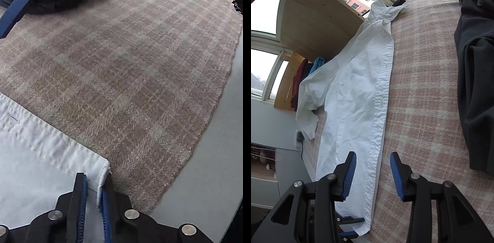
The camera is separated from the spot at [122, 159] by 14.7 centimetres.
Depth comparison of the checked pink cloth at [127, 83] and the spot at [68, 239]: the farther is the checked pink cloth at [127, 83].
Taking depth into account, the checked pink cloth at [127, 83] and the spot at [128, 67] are 2.2 centimetres apart.
